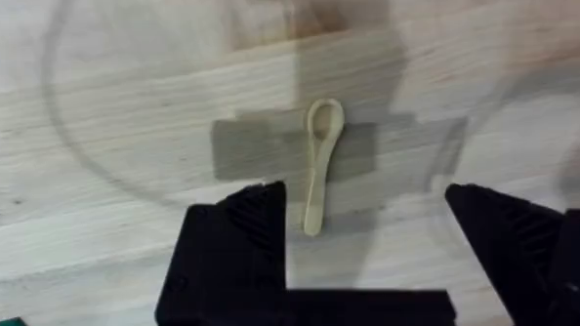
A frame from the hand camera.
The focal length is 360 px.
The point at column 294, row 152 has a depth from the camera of 26 cm.
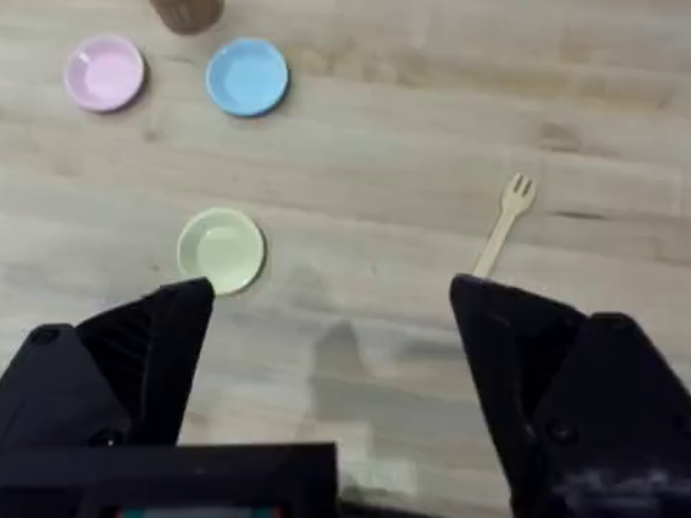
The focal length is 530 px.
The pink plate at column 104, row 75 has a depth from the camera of 51 cm.
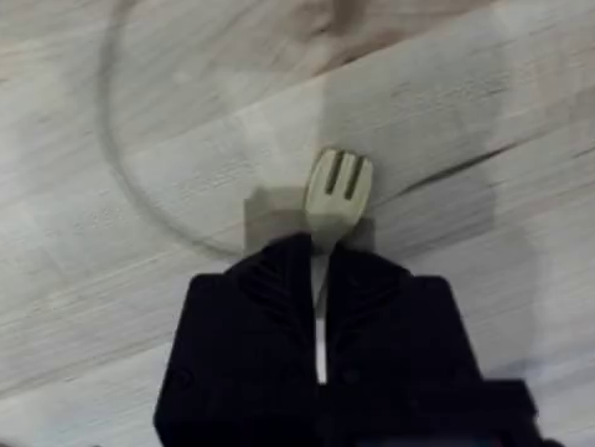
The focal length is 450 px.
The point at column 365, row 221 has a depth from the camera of 20 cm.
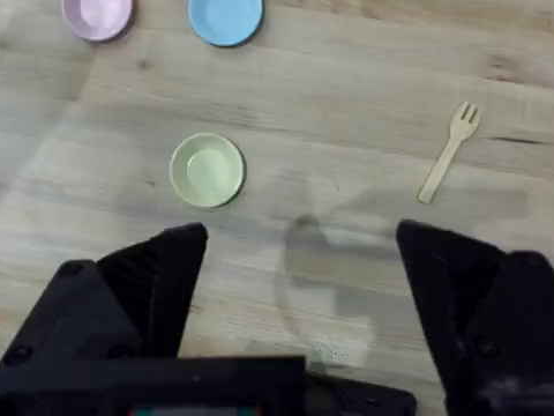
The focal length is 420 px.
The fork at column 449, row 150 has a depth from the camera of 43 cm.
